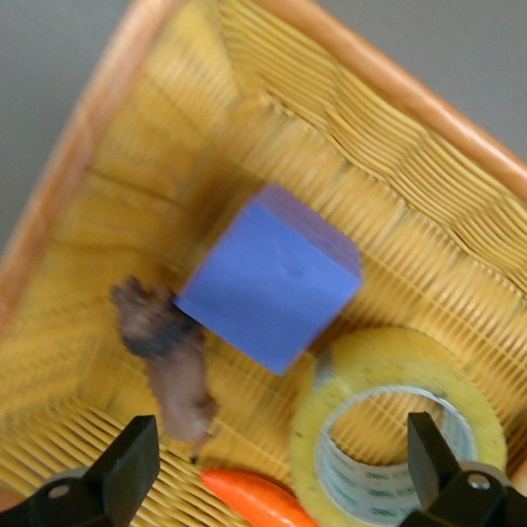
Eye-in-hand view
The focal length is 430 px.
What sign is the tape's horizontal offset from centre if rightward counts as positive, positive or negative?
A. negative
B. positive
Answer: B
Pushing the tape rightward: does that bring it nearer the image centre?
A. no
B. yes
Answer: A
